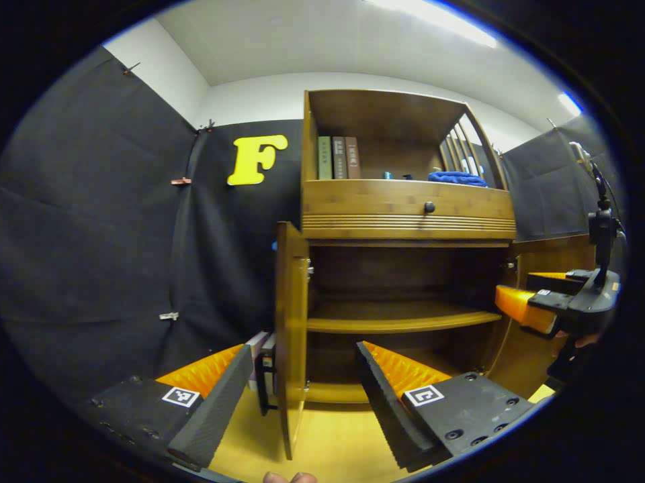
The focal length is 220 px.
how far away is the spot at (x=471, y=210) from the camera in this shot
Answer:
42.4 cm
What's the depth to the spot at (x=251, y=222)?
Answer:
94.3 cm
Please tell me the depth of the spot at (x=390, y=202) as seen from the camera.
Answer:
46.3 cm
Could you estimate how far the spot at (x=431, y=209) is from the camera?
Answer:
43.1 cm
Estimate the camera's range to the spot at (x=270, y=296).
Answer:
92.7 cm
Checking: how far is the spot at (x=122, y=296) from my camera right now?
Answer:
53.0 cm
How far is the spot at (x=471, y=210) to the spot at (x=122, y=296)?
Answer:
117.5 cm
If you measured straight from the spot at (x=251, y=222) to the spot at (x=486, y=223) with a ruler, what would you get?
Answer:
90.2 cm
